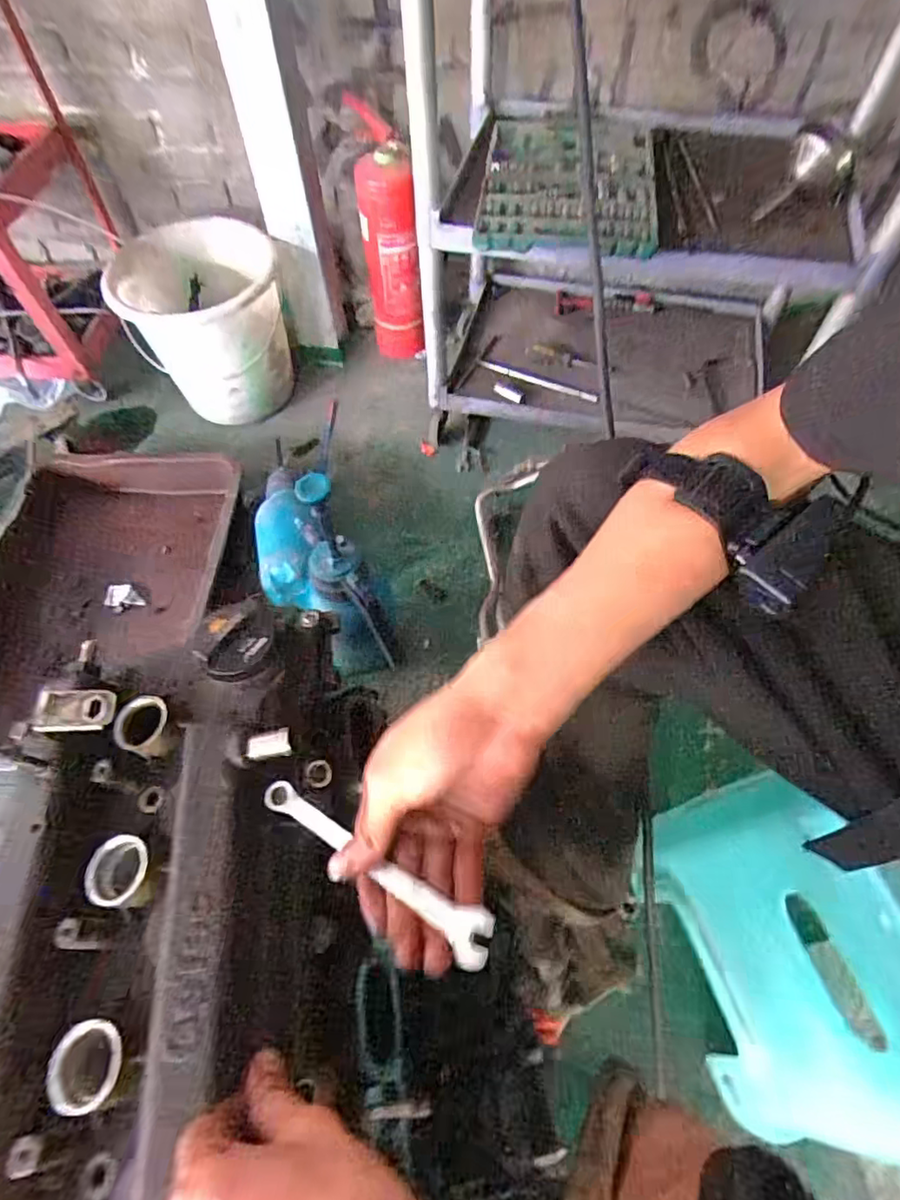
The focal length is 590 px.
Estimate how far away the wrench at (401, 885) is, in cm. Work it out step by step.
Edges: (276, 781), (488, 959)
True size across the view: about 14.2 cm
Size in the image = sqrt((488 - 276)^2 + (959 - 781)^2) = 277 px
Depth = focal length * true size / size in the image = 590 * 14.2 / 277 = 30.2 cm
